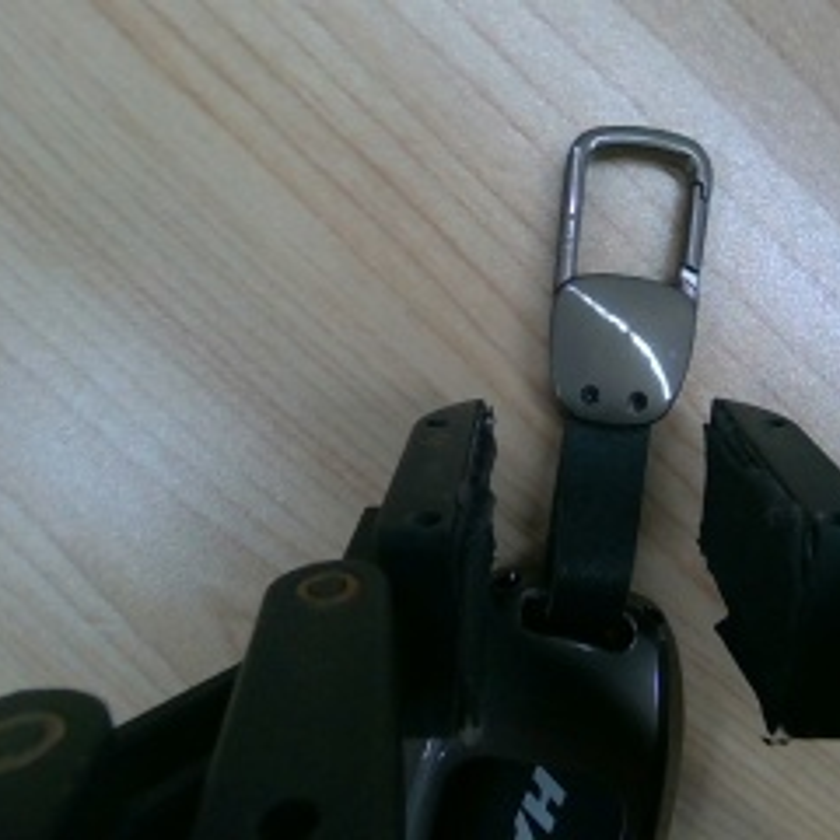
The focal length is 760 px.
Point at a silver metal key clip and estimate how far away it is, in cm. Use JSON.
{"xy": [621, 316], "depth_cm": 9.6}
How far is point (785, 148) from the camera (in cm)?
11.4
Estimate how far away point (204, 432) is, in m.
0.119
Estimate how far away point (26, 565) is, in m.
0.121
